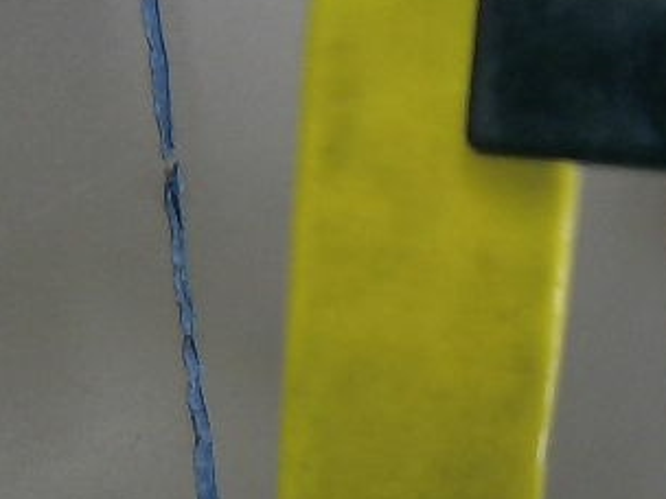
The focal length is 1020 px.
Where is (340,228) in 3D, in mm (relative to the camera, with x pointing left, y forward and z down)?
(-1, 111, -2)

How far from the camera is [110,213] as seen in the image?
0.354 m

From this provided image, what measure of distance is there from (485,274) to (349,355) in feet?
0.057

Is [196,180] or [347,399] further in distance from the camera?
[196,180]

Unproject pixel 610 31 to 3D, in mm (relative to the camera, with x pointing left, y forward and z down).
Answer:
(-27, 99, -21)

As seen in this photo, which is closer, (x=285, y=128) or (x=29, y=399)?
(x=29, y=399)

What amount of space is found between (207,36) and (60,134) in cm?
7.3

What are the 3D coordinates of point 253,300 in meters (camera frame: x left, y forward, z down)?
(0.032, 0.403, 0.020)

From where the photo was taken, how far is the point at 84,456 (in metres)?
0.352

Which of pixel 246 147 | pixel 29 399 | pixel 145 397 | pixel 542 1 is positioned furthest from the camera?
pixel 246 147

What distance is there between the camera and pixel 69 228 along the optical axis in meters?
0.343

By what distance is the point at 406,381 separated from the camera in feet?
0.370

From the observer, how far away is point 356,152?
0.358ft

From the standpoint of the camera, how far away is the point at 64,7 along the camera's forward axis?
33.7 centimetres

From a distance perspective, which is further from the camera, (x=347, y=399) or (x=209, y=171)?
(x=209, y=171)

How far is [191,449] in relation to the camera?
0.386 m

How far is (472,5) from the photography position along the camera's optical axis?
0.105 m

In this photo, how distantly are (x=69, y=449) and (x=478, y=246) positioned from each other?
0.270 metres

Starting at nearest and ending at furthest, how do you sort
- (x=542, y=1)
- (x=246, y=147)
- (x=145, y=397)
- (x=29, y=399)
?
1. (x=542, y=1)
2. (x=29, y=399)
3. (x=145, y=397)
4. (x=246, y=147)

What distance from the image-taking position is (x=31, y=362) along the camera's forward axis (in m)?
0.335

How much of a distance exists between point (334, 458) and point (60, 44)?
25.5 cm
